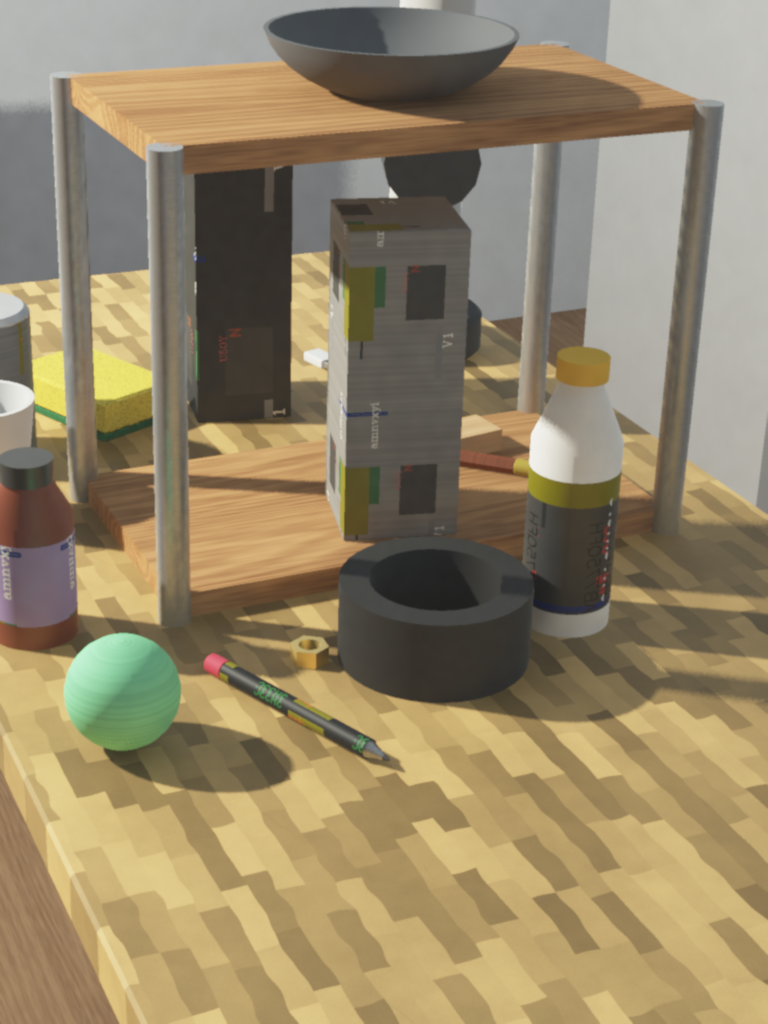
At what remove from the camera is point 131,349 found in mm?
1510

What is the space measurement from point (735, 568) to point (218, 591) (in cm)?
32.9

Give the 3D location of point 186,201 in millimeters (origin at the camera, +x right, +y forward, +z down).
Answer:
(-141, 1337, -222)

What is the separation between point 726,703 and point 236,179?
20.54 inches

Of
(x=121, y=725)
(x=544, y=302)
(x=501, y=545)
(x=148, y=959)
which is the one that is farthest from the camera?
(x=544, y=302)

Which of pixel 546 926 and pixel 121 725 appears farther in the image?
pixel 121 725

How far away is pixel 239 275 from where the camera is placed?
1333 mm

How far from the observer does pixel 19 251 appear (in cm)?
376.0

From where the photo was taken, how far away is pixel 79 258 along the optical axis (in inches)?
46.14

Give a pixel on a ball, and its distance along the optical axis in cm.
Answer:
(122, 692), 93.5 cm

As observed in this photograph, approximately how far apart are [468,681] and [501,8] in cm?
322.4

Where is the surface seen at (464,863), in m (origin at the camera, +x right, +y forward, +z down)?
(0.038, 0.889, 0.167)

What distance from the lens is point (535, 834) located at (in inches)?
35.91

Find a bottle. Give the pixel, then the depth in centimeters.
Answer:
(574, 498), 105.6 centimeters

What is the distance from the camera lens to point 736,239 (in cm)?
297.6

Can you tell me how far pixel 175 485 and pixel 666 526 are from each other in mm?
345

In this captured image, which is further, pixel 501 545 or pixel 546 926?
pixel 501 545

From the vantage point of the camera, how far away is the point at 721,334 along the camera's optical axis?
10.025 ft

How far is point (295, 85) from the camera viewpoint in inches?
44.22
